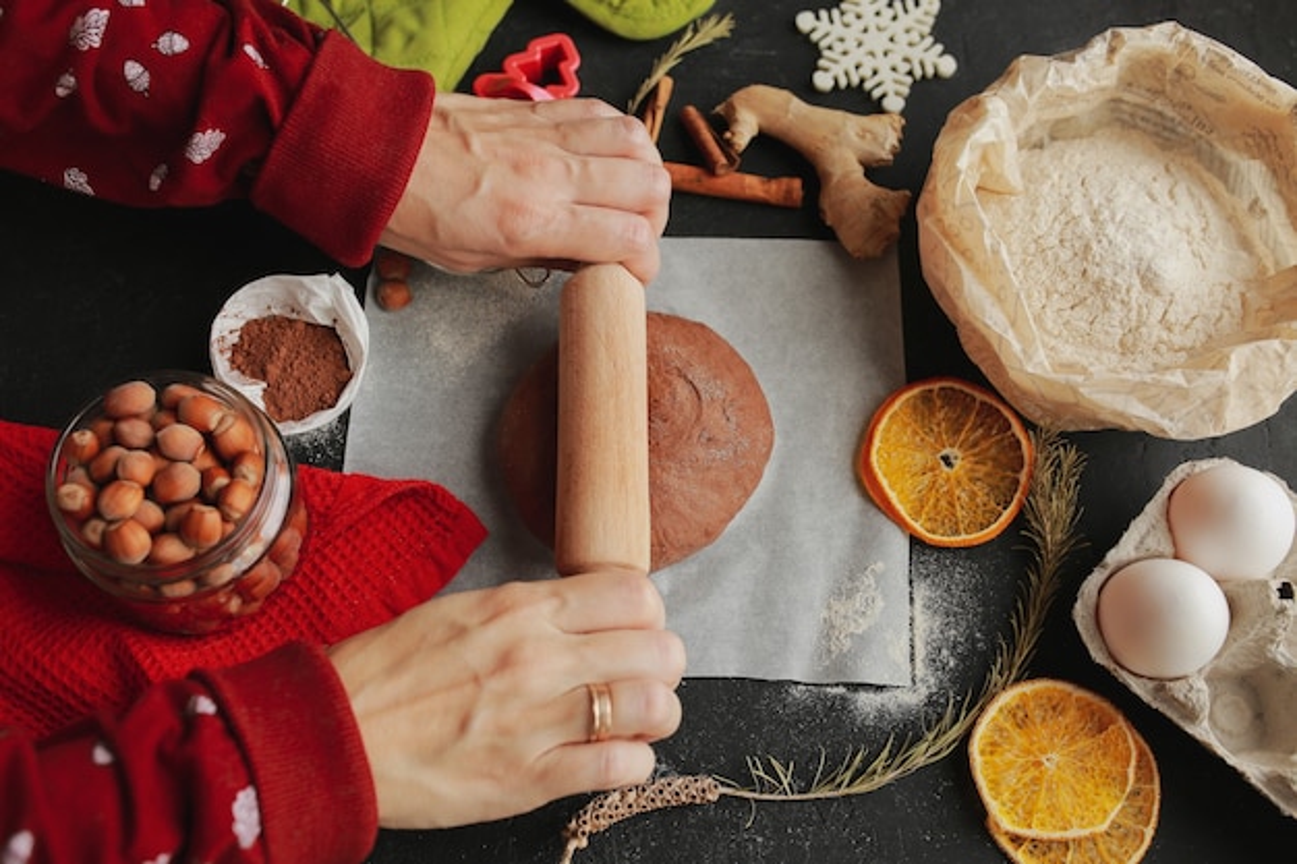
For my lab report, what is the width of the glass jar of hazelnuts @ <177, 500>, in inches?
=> About 3.6 inches.
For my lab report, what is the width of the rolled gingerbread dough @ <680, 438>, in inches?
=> About 4.3 inches.
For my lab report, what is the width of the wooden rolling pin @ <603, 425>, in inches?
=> About 1.3 inches.
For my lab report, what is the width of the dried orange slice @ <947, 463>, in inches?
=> About 2.7 inches.
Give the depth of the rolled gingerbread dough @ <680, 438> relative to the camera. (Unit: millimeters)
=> About 752 millimeters.
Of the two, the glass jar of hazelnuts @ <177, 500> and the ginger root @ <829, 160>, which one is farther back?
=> The ginger root.
